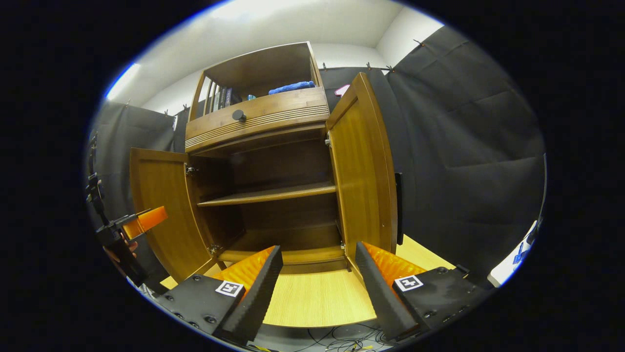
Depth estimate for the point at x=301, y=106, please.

462 millimetres

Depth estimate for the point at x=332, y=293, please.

401 millimetres

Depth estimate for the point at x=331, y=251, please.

589 millimetres

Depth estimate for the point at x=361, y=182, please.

286 millimetres

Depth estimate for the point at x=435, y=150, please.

759 millimetres

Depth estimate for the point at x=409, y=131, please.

909 millimetres

